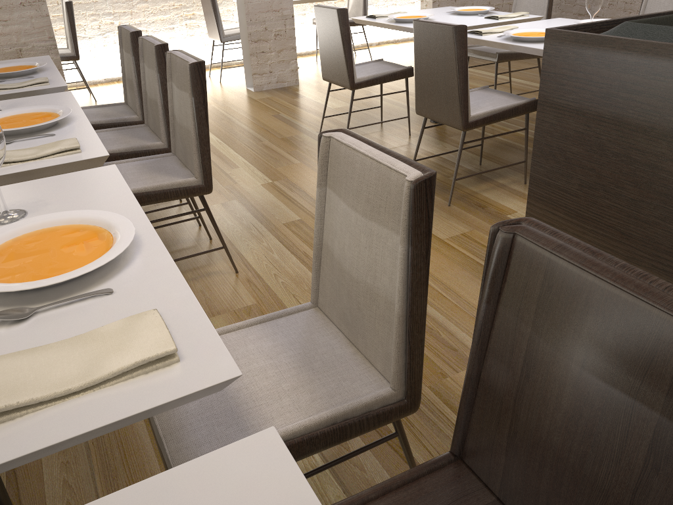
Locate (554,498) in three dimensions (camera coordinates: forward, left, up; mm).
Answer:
(816, -305, -378)

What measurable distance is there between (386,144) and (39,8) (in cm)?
297

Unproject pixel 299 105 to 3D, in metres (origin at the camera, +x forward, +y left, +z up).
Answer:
(5.11, 0.33, 1.08)

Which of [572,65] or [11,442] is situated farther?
[572,65]

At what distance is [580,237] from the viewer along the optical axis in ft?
6.79

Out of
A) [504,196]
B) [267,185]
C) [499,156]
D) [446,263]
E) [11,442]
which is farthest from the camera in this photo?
[499,156]

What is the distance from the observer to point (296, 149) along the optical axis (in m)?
4.02

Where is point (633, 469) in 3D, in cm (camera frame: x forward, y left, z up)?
(70, -36, -29)

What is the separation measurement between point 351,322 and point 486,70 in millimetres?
5355

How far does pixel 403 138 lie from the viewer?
13.6ft

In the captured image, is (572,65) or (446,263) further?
(446,263)

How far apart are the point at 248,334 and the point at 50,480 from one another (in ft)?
2.48

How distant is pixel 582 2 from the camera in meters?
6.86

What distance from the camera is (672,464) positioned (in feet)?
2.16

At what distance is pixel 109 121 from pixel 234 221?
89 cm

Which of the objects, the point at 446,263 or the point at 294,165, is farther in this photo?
the point at 294,165

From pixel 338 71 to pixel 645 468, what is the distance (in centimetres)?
347

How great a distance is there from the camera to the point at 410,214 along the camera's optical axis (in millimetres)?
1025

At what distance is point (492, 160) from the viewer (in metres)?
3.66

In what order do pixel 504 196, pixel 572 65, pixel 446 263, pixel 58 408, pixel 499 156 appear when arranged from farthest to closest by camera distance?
pixel 499 156, pixel 504 196, pixel 446 263, pixel 572 65, pixel 58 408

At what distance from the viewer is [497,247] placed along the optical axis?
84 centimetres

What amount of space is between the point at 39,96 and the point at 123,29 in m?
1.01

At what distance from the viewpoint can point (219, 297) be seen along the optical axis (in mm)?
2372
